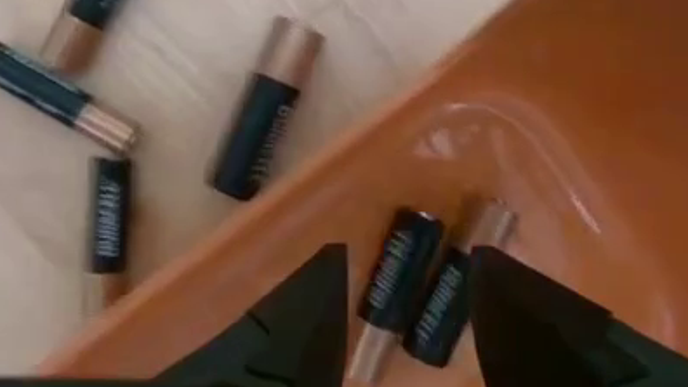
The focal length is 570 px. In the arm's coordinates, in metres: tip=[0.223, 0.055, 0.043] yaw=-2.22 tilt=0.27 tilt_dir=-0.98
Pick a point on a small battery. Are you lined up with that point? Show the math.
Small battery: pixel (409, 250)
Where the gripper would land: (381, 213)
Error right in the picture ≈ 0.007 m
Error up in the picture ≈ -0.009 m
Picture right, in the arm's axes = (cos(yaw), sin(yaw)) = (cos(-2.22), sin(-2.22)) = (-0.605, -0.797)
Picture up, in the arm's axes = (-sin(yaw), cos(yaw)) = (0.797, -0.605)
Move = error right × picture right + error up × picture up = 0.007 × (-0.605, -0.797) + (-0.009) × (0.797, -0.605) = (-0.011, 0.000) m
Goal = tip + move = (0.223, 0.055) + (-0.011, 0.000) = (0.212, 0.055) m
Distance to move = √((-0.011)² + 0.000²) = 0.011 m
Lined up (within 0.02 m)? 0.011 < 0.02, so yes
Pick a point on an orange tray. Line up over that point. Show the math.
Orange tray: pixel (570, 117)
Where the gripper would land: (381, 213)
Error right in the picture ≈ 0.052 m
Error up in the picture ≈ 0.027 m
Picture right, in the arm's axes = (cos(yaw), sin(yaw)) = (cos(-2.22), sin(-2.22)) = (-0.605, -0.797)
Picture up, in the arm's axes = (-sin(yaw), cos(yaw)) = (0.797, -0.605)
Move = error right × picture right + error up × picture up = 0.052 × (-0.605, -0.797) + 0.027 × (0.797, -0.605) = (-0.010, -0.058) m
Goal = tip + move = (0.223, 0.055) + (-0.010, -0.058) = (0.213, -0.003) m
Distance to move = √((-0.010)² + (-0.058)²) = 0.059 m
Already lined up (within 0.02 m)? 0.059 ≥ 0.02, so no
